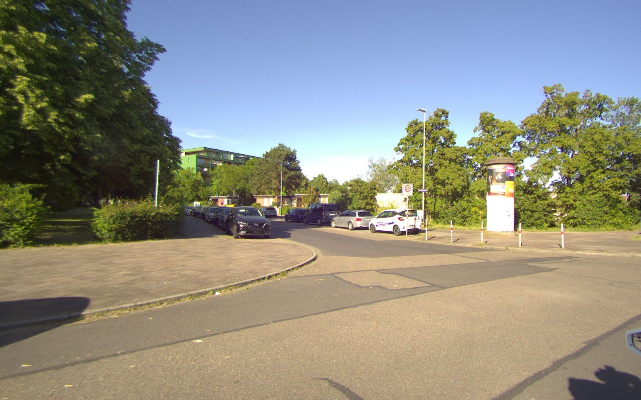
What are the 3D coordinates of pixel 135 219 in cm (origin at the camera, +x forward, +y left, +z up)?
(1262, 720, -62)

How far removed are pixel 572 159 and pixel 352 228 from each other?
15505 millimetres

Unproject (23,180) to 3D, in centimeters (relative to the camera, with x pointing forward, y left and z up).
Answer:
(1250, 1140, 80)

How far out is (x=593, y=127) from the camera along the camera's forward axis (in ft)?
74.7

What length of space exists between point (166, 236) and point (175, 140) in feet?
21.6

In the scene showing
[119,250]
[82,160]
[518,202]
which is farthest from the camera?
[518,202]

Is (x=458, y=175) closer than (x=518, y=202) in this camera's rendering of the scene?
No

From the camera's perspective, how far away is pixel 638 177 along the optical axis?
22812 millimetres

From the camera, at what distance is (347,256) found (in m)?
9.83

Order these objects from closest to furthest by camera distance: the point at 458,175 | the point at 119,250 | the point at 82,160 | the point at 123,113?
the point at 119,250
the point at 82,160
the point at 123,113
the point at 458,175

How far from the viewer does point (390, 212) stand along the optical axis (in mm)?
19684

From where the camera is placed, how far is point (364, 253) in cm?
1053

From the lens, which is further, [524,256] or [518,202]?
[518,202]

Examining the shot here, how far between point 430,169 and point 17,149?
24904mm

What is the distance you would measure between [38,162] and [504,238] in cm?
1963

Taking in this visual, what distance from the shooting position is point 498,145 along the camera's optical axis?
26.6 meters

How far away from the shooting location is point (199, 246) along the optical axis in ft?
35.6

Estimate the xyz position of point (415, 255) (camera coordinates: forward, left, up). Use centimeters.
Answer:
(1000, -283, -157)

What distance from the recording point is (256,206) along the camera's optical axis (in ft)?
197

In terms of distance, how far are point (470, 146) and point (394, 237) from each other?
13766mm

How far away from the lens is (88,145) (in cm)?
1240

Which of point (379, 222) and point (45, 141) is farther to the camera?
point (379, 222)

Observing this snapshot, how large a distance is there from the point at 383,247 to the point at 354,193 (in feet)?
68.6
